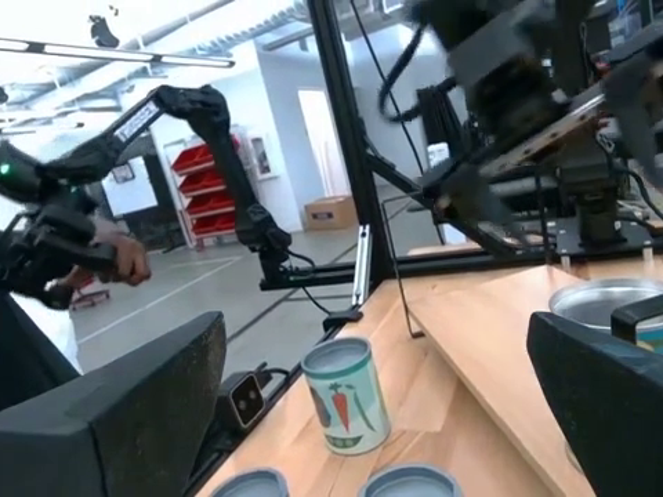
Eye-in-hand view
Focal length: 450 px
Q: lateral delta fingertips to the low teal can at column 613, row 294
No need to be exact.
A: Right 14 cm
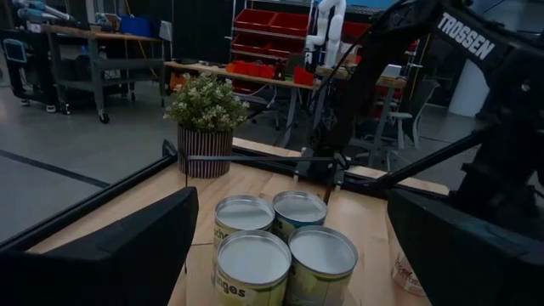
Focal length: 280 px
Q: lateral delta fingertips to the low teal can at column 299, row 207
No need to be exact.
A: Right 2 cm
